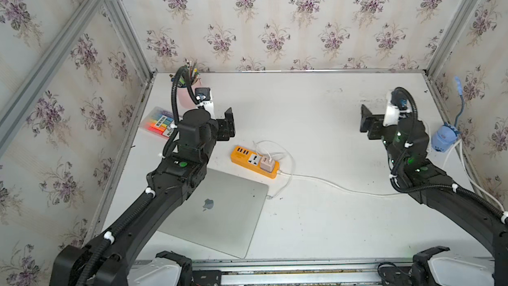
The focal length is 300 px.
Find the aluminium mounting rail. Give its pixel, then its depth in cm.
(199, 284), 73.4 cm
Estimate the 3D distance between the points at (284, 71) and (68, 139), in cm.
77.1
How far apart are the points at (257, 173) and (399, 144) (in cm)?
45.7
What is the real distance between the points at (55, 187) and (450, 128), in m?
1.130
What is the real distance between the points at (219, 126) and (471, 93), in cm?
87.4
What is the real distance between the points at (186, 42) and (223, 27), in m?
0.161
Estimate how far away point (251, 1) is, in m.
1.038
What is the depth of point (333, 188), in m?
0.899
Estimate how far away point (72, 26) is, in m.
0.787
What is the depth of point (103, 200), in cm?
93.1
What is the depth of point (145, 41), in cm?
112.8
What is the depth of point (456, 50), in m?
1.126
